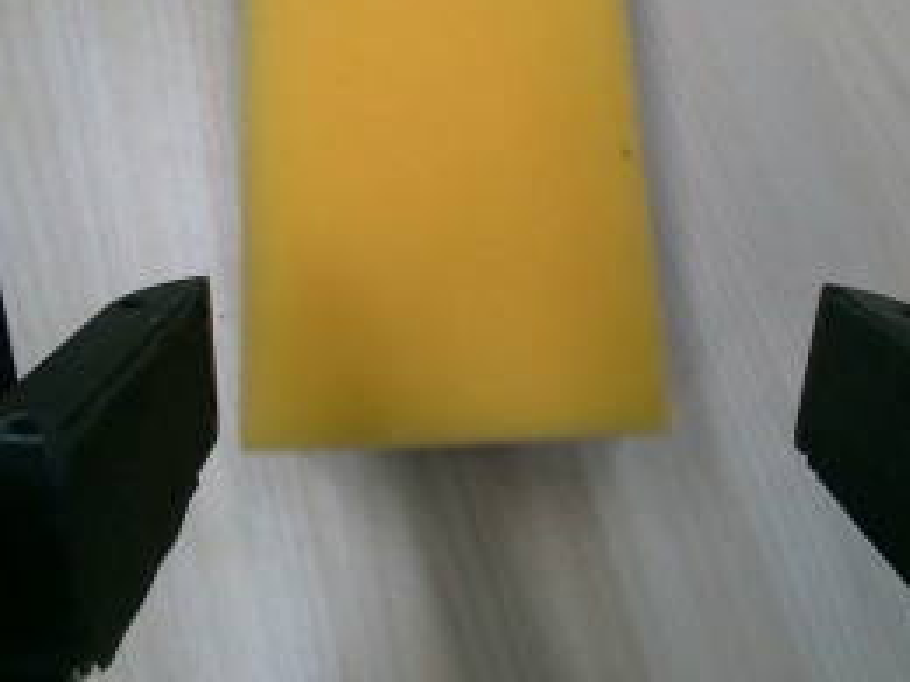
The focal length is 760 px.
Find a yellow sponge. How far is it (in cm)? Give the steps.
Location: (453, 306)
Endpoints: (245, 155), (637, 139)
Size in pixels = √((637 - 245)² + (155 - 139)²) = 392 px
Actual size ≈ 6.8 cm
Distance from the camera = focal length × actual size / size in pixels = 760 × 6.8 / 392 = 13.2 cm
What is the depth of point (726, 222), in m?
0.16
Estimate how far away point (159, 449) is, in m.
0.08
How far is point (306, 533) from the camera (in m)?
0.15
